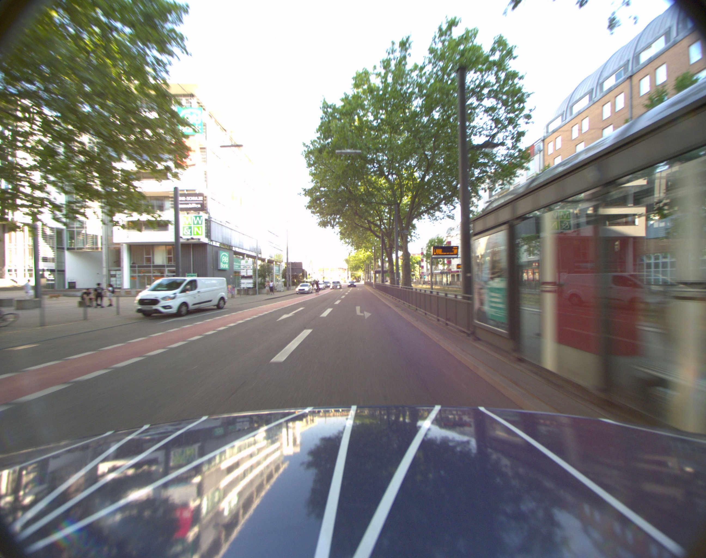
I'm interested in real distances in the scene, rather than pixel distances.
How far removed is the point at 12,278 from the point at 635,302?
5748cm

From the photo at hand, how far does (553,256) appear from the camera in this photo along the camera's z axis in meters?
3.15

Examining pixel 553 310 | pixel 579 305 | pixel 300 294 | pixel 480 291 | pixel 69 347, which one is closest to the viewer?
pixel 579 305

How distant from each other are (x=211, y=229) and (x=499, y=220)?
1412 inches

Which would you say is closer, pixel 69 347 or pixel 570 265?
pixel 570 265

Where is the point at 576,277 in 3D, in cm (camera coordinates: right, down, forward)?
(277, -5, 309)

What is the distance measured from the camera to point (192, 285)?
13.5 meters

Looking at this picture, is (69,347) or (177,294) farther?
(177,294)

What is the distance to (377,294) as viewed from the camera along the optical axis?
976 inches

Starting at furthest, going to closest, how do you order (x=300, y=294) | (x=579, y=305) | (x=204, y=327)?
(x=300, y=294) → (x=204, y=327) → (x=579, y=305)

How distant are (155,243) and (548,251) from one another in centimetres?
3982

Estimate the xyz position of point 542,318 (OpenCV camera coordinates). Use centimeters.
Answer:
(246, 48, 325)

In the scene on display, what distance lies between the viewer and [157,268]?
32.4 m

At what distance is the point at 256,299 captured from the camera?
24015 millimetres

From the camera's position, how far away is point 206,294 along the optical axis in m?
14.0

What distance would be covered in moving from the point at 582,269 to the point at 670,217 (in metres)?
19.8

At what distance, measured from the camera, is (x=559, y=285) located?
10.9 ft

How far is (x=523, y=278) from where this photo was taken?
3.81m

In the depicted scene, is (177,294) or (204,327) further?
(177,294)

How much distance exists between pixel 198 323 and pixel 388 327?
8352mm

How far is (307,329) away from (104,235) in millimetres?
42290

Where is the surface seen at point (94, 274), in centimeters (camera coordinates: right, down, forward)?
(-4280, -118, 4091)

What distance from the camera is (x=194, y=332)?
8.88 metres
